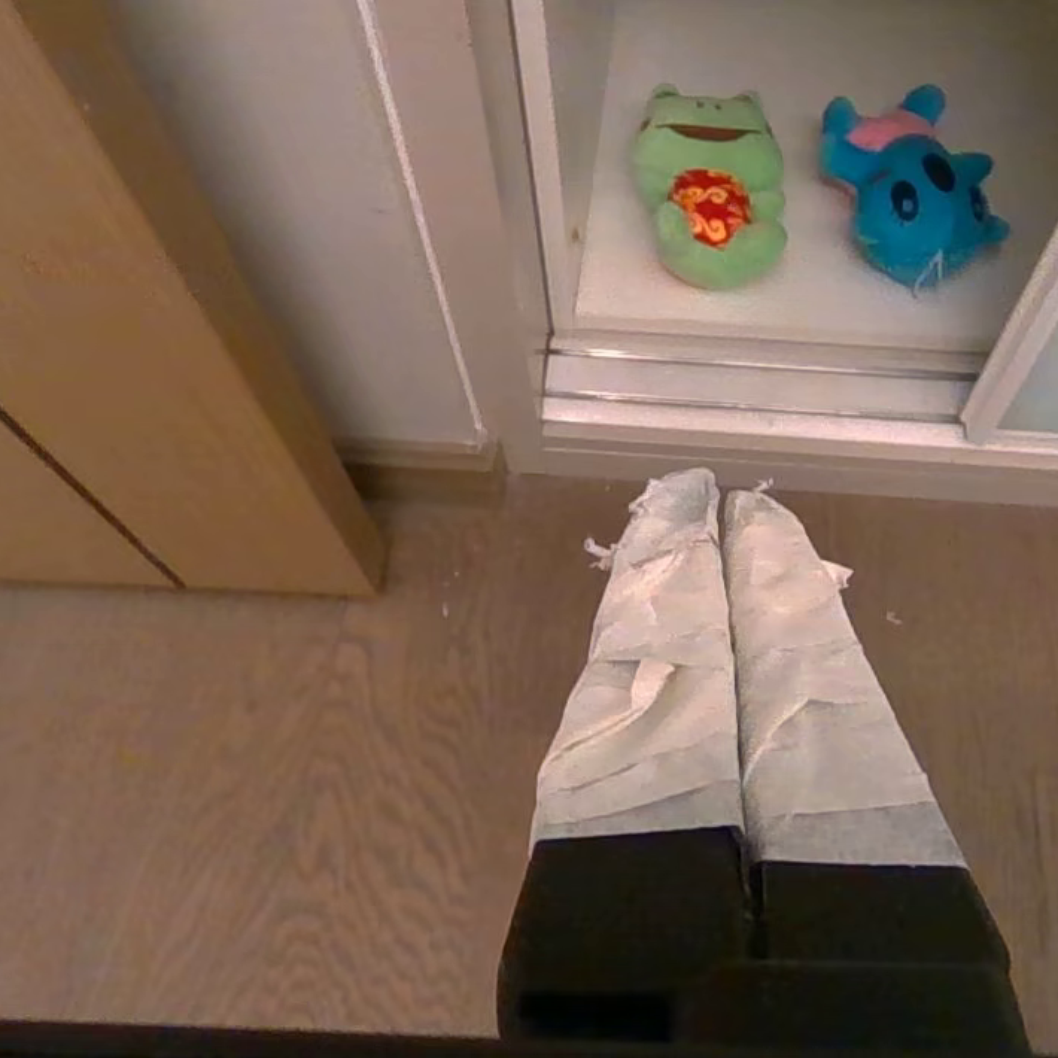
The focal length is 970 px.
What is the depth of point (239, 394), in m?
0.498
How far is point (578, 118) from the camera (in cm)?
73.1
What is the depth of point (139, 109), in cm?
37.9
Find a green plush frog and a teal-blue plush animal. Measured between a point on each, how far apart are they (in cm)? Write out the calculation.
Green plush frog: pixel (707, 158), depth: about 76.8 cm
Teal-blue plush animal: pixel (924, 225), depth: about 73.6 cm
Offset in the image plane: about 17.5 cm
Depth offset = 76.8 - 73.6 = 3.2 cm
Total distance = sqrt(offset in the image plane^2 + depth offset^2) = sqrt(17.5^2 + 3.2^2) = 17.8 cm
